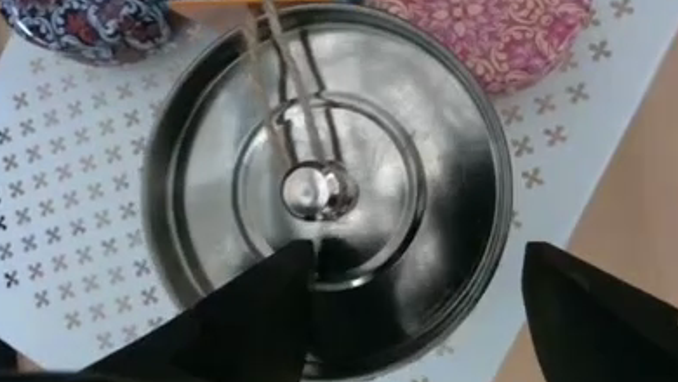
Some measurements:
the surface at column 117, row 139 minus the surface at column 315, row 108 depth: 10.7 centimeters
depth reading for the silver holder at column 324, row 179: 11.0 centimeters
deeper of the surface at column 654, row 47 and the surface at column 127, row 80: the surface at column 127, row 80
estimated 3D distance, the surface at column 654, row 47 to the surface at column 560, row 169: 5.1 centimeters
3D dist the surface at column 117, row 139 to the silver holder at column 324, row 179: 14.3 centimeters
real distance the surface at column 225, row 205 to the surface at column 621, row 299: 7.8 centimeters
